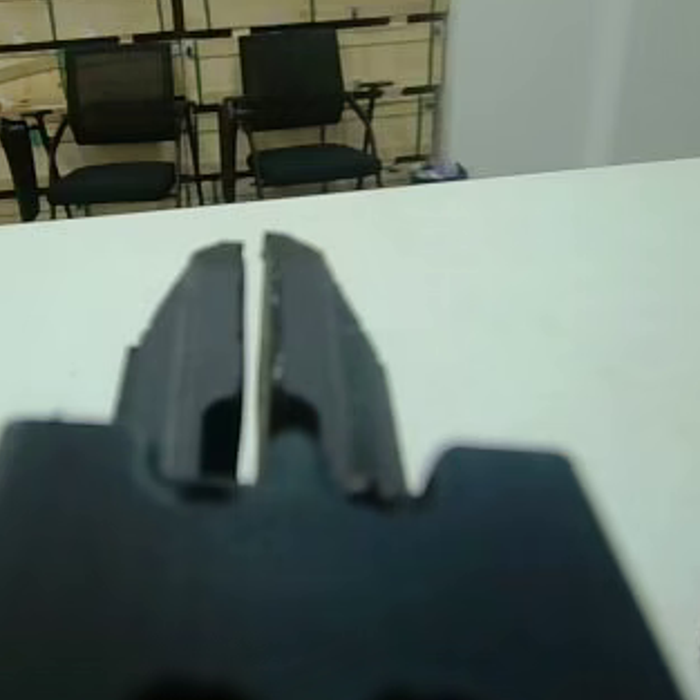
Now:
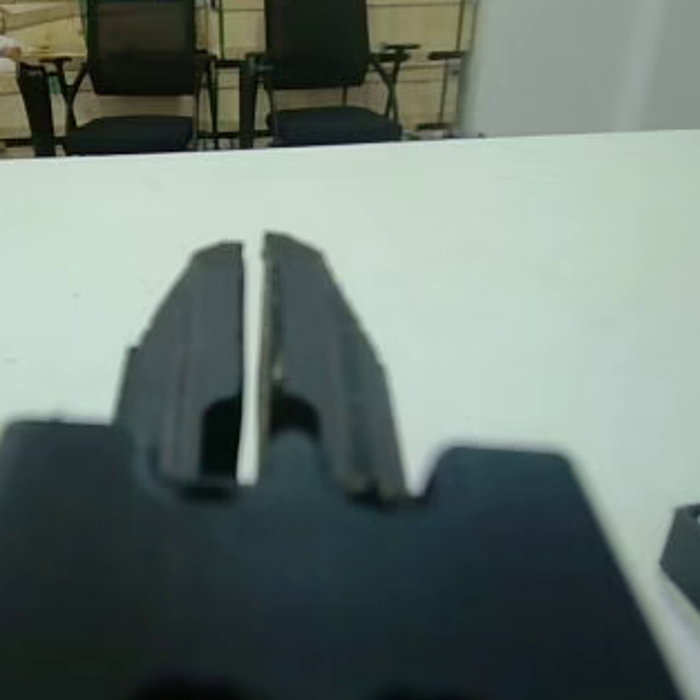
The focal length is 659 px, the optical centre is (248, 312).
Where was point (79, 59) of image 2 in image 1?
[59, 111]
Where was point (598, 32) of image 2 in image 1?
[565, 61]
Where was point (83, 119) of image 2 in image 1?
[66, 169]
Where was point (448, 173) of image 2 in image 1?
[435, 217]
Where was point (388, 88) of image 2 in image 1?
[364, 124]
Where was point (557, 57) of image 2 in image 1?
[528, 86]
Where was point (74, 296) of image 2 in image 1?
[67, 373]
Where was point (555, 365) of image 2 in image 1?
[567, 426]
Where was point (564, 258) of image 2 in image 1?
[562, 305]
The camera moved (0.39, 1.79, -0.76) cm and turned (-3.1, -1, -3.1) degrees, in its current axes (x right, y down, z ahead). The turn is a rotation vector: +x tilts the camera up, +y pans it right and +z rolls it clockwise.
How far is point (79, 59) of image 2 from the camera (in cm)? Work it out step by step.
Match in image 1: (59, 111)
Lens distortion: small
With the camera's turn undone = (59, 111) rotated by (3.1, 1, 3.1) degrees = (80, 63)
Parallax in y = 63 - 59 = 4 px, too small to triangulate
Estimated depth ≈ 268.3 cm
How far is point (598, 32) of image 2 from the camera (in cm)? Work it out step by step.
Match in image 1: (565, 61)
Lens distortion: small
With the camera's turn undone = (565, 61) rotated by (3.1, 1, 3.1) degrees = (601, 35)
Parallax in x = 601 - 598 = 3 px, too small to triangulate
Estimated depth ≈ 238.8 cm
